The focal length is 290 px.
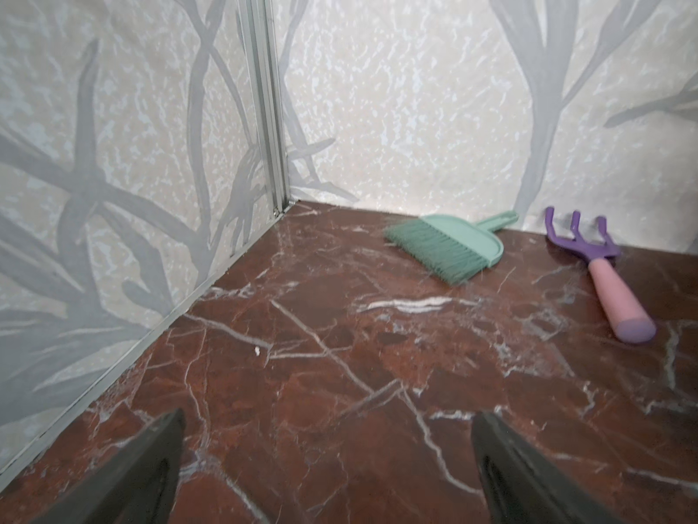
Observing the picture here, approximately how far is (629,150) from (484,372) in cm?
34.1

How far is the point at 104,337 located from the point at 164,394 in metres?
0.13

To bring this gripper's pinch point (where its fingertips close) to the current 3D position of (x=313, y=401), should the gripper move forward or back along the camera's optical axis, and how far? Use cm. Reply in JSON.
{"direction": "forward", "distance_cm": 12.7}

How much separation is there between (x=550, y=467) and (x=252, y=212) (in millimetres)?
485

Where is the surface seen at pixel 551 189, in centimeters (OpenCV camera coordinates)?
(27.6, -9.4, 42.9)

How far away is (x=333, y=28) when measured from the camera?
15.70 inches

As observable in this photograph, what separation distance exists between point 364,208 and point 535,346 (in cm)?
32.8

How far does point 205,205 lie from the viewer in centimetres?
38.8

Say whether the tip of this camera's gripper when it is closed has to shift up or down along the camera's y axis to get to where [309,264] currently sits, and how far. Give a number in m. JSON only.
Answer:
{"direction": "up", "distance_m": 0.047}

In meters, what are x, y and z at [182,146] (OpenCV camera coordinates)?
(-0.202, -0.131, 0.337)

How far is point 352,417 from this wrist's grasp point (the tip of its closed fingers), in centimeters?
13.1

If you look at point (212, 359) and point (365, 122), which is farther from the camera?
point (365, 122)

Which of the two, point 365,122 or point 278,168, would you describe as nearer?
point 365,122

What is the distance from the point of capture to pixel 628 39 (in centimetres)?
33.7

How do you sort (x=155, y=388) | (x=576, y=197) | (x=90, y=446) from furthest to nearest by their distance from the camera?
(x=576, y=197)
(x=155, y=388)
(x=90, y=446)

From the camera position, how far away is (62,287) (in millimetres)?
242

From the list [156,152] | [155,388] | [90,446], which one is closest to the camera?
[90,446]

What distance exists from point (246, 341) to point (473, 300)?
230 mm

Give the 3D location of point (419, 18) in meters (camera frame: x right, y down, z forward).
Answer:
(0.086, -0.283, 0.371)

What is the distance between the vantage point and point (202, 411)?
0.21 meters

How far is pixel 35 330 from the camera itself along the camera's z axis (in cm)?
22.7

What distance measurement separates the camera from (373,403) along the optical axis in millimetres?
222

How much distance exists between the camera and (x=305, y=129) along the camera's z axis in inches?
18.84

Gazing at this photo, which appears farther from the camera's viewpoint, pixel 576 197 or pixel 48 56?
pixel 576 197

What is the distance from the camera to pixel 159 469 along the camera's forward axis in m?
0.08

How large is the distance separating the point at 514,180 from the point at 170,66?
18.04 inches

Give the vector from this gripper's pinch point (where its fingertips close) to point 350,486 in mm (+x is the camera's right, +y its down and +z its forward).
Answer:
(8, 78, 85)
